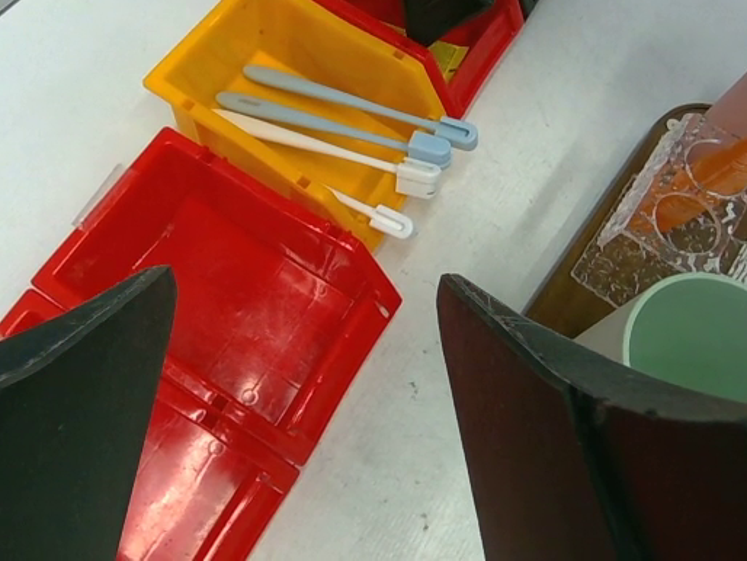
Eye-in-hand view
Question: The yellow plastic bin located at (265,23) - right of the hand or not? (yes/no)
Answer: No.

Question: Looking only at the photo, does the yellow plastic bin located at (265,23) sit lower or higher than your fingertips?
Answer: In the photo, the yellow plastic bin located at (265,23) appears higher than the fingertips.

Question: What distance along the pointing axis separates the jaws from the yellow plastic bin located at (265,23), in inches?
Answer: The yellow plastic bin located at (265,23): 12.0 inches.

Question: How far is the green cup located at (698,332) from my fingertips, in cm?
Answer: 24.2 centimetres, roughly.

